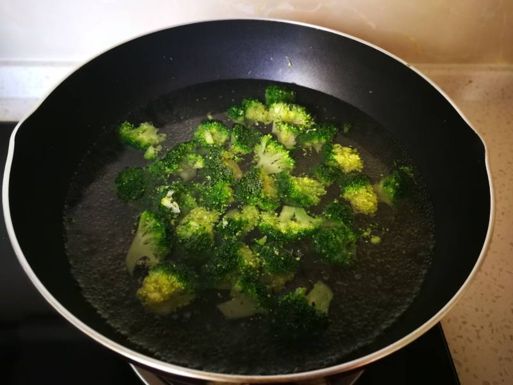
Q1. The yellow-green broccoli piece at (167, 289) — how wide is it in reality (cm)? Tell me briefly.
A1. Looks like 3.5 cm.

Q2. Determine the physical width of the broccoli floret at (148, 242). I need it in cm. Tell me briefly.
A2. I'd put it at 2.4 cm.

Q3. how long the green broccoli at (288, 224) is (cm)? Tell me briefly.
A3. 4.2 cm or so.

